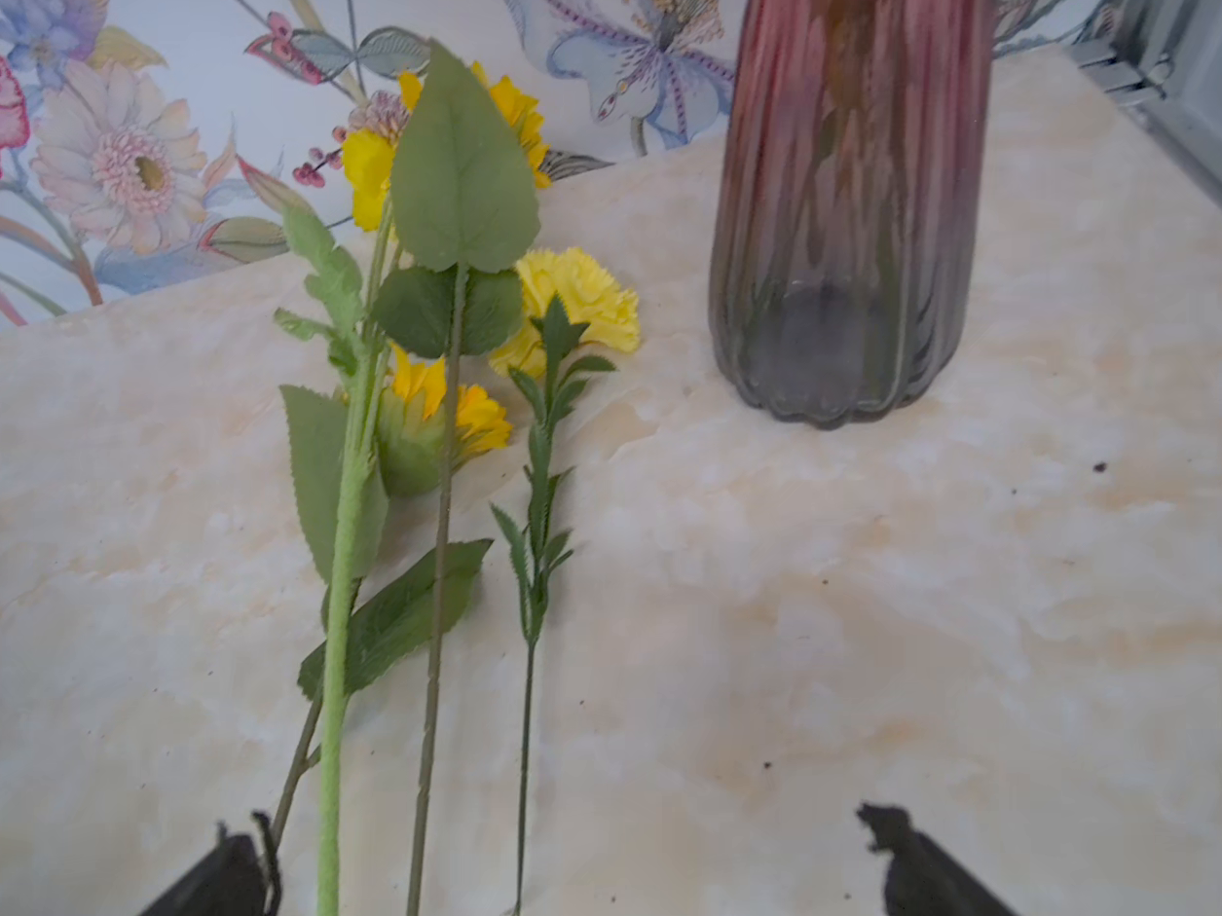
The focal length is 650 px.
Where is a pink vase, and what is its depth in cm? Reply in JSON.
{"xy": [863, 61], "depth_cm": 19.5}
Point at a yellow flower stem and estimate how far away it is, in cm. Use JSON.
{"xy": [454, 353], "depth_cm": 29.7}
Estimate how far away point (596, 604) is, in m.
0.269
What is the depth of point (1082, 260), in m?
0.303
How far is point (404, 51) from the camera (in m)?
0.401
